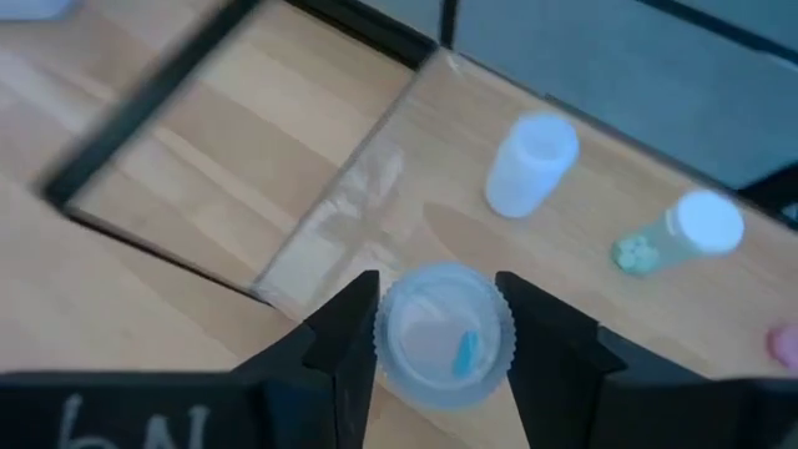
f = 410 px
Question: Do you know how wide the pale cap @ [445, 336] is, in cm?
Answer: 3.1 cm

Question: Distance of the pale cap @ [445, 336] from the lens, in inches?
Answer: 3.5 in

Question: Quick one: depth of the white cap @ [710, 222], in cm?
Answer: 16.6 cm

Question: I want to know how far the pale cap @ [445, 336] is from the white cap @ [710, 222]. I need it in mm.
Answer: 144 mm

